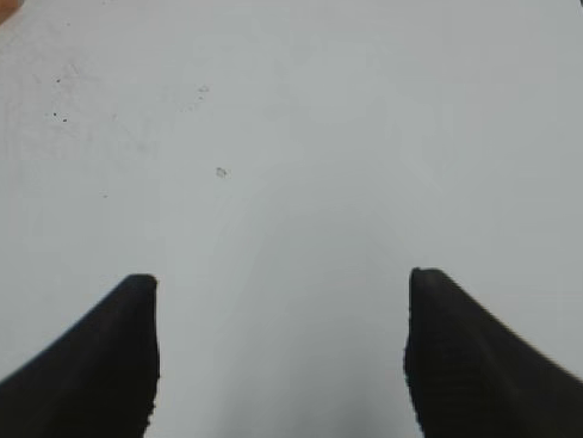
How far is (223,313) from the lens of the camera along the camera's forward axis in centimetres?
35.5

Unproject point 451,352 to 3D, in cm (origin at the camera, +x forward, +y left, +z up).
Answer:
(9.5, -2.6, -2.1)

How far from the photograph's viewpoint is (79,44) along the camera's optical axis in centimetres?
47.3

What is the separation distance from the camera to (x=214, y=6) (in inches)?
20.36

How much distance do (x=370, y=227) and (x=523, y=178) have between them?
0.131 metres

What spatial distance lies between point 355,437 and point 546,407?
0.266 meters

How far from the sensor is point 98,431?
0.085 meters

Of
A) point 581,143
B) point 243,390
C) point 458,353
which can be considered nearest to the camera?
point 458,353

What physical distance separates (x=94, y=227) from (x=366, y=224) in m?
0.180

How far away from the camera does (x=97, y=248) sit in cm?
37.0

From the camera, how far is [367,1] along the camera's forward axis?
21.40 inches

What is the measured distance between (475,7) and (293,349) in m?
0.387

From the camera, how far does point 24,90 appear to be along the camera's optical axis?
1.441 feet

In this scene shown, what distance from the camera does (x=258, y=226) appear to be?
0.392 metres

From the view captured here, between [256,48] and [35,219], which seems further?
[256,48]

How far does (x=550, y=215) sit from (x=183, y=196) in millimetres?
261

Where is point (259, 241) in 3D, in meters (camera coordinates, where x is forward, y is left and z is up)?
(0.385, 0.021, -0.015)

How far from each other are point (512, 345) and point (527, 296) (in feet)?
1.041

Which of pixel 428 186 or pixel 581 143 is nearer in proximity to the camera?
pixel 428 186

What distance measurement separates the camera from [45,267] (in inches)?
14.15

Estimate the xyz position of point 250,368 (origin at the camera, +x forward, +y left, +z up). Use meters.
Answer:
(0.338, 0.023, -0.085)

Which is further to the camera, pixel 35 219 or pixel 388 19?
pixel 388 19

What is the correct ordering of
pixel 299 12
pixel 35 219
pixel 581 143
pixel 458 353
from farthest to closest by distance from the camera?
pixel 299 12, pixel 581 143, pixel 35 219, pixel 458 353
